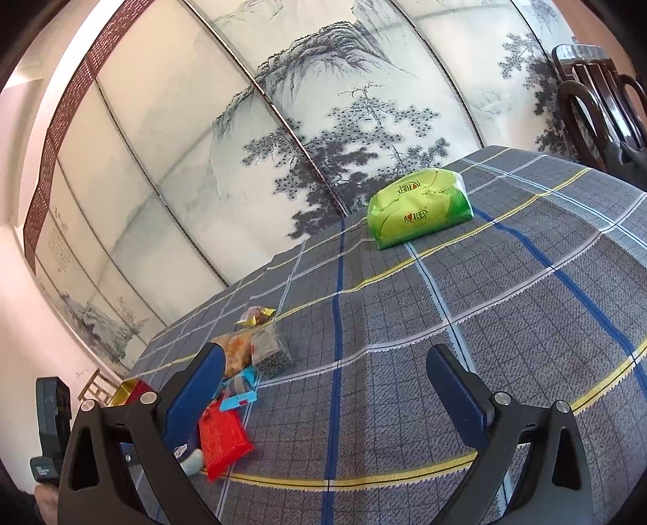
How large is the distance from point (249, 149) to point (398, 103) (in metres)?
0.433

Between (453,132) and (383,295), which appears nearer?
(383,295)

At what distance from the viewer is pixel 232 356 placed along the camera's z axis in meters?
0.295

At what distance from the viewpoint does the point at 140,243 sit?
0.804 metres

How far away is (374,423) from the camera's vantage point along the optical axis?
0.142 meters

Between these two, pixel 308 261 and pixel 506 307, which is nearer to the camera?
pixel 506 307

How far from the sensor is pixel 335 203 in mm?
678

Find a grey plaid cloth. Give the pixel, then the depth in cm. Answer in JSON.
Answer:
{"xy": [465, 323], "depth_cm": 16.4}

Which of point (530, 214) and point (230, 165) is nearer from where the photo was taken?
point (530, 214)

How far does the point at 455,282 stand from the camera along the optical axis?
204 mm

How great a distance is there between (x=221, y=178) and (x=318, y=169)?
0.295 metres

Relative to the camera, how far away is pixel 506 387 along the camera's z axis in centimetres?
10.7

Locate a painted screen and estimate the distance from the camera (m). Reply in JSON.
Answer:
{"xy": [324, 121], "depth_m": 0.570}

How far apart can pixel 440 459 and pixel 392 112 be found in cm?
71.9

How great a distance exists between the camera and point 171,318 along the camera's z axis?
99.8 centimetres

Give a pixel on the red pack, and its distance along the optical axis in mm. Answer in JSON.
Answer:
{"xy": [223, 438], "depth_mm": 179}

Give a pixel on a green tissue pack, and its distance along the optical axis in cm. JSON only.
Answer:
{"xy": [421, 208], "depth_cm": 27.7}

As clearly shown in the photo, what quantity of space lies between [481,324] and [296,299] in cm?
26.5

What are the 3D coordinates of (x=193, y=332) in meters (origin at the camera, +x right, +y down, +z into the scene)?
(-0.319, 0.144, 0.535)

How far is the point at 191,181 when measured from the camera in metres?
0.673

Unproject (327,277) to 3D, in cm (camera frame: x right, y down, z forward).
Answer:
(0.4, 0.5, 36.5)
